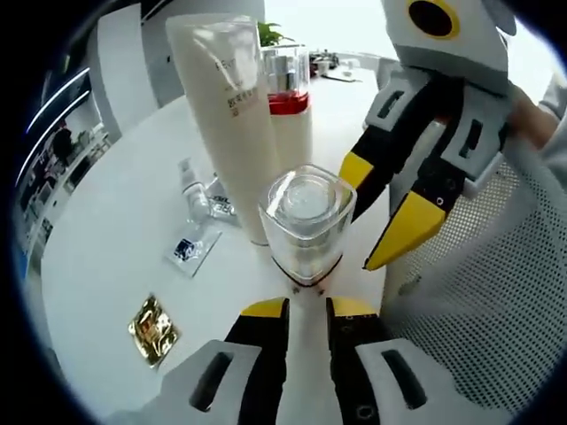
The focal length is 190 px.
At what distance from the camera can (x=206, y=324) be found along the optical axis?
0.133 metres

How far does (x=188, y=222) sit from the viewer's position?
203mm

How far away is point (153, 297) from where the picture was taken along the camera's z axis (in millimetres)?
142

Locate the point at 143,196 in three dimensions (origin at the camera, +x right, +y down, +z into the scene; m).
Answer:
(-0.277, -0.040, 0.240)

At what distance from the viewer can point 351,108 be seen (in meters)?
0.420

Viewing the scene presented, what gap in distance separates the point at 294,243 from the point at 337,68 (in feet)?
4.815

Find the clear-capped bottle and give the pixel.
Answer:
(306, 227)

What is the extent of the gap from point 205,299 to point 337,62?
1.615 metres

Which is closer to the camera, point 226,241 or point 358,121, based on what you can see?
point 226,241

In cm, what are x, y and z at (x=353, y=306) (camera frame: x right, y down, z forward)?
(2.7, 4.8, 9.1)

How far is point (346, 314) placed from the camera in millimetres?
83

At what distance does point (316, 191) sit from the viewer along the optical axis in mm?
70

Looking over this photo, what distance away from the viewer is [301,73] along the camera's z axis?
0.317ft

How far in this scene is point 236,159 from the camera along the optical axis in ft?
0.268

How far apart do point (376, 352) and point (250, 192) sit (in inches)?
3.85

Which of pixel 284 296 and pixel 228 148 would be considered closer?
pixel 228 148

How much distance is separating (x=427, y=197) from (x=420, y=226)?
0.014 m

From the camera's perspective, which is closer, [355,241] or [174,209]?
[355,241]
